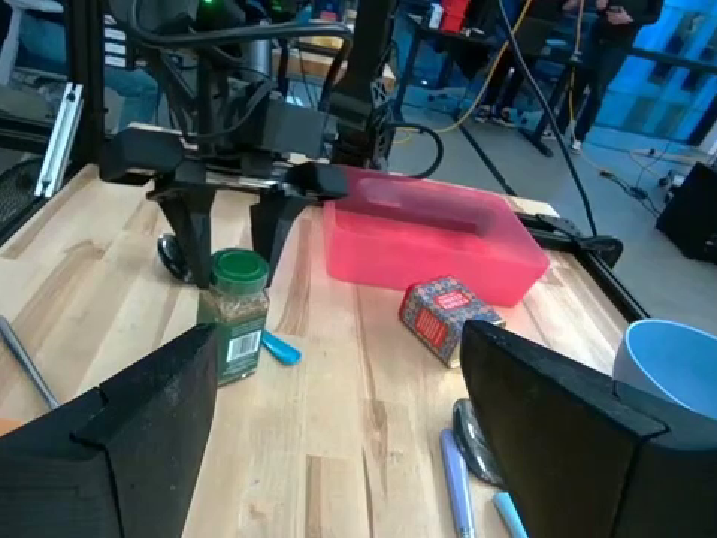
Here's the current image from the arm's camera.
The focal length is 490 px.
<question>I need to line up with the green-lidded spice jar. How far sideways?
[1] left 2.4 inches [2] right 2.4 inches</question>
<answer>1</answer>
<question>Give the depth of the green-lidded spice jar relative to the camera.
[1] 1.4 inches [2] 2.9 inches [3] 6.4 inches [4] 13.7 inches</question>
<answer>4</answer>
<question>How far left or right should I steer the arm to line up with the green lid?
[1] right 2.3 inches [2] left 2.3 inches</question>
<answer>2</answer>
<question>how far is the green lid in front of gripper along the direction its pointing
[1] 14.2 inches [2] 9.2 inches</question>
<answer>2</answer>
